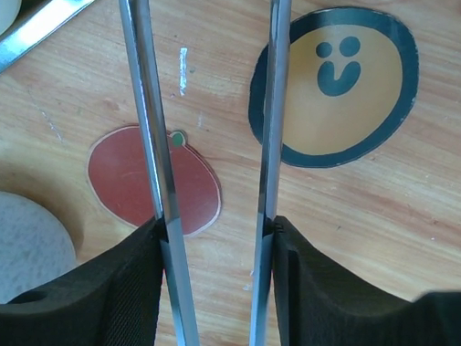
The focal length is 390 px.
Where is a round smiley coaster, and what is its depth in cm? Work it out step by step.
Location: (354, 69)
Edges: (347, 161), (357, 8)
Apparent size = √((357 − 347)² + (161 − 8)²) = 153 px
Real size ≈ 8.3 cm
Distance = focal length × real size / apparent size = 390 × 8.3 / 153 = 21.2 cm
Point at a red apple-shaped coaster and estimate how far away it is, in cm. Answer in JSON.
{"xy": [118, 173], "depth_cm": 24.7}
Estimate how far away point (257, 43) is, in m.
0.19
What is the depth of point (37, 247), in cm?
23.1
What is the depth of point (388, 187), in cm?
23.4
